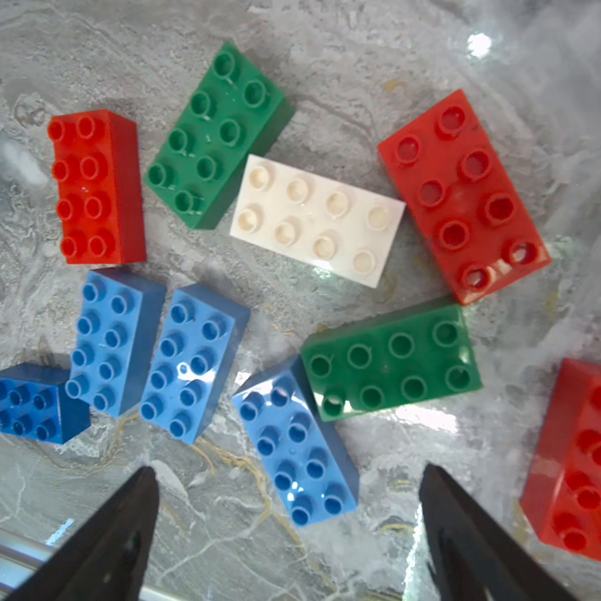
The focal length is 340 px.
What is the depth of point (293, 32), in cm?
14.3
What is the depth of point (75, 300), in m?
0.191
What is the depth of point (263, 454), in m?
0.147
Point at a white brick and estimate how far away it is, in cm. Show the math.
Location: (323, 222)
Edge pixels: (237, 196), (390, 245)
Size in pixels = √((390 − 237)² + (245 − 196)²) = 161 px
True size ≈ 6.3 cm
Distance from the camera = focal length × true size / size in pixels = 340 × 6.3 / 161 = 13.3 cm
